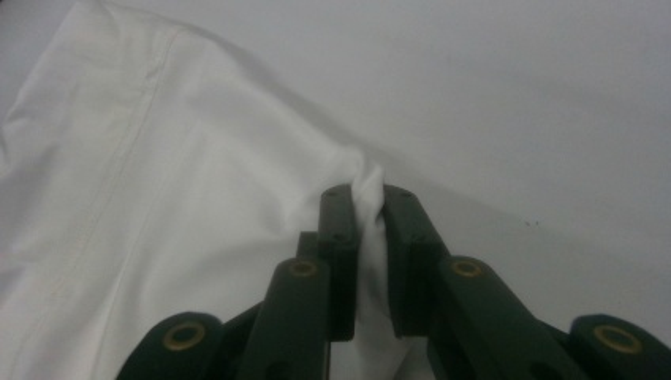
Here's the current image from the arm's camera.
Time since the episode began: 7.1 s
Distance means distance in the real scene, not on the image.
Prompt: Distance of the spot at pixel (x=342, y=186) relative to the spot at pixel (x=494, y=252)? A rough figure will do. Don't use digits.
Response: Five centimetres.

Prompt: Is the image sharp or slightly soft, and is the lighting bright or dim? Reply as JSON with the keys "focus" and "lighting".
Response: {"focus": "slightly soft", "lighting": "dim"}

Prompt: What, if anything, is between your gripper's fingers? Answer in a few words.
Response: A piece of white fabric

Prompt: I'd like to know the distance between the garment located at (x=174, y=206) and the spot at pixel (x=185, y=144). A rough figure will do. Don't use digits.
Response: Three centimetres.

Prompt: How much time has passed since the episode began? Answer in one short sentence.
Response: 7.1 seconds have passed since the episode began.

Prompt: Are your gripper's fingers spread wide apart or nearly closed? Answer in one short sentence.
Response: The fingers are nearly closed.

